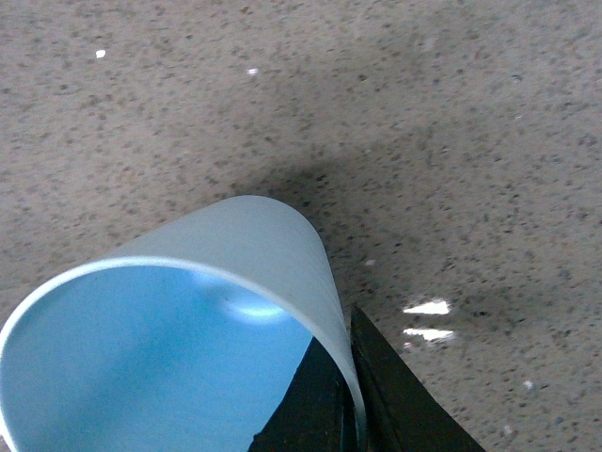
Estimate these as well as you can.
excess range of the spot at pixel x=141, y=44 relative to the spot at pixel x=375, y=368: 9.7 cm
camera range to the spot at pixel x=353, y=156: 15.9 cm
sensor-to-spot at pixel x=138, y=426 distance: 10.4 cm
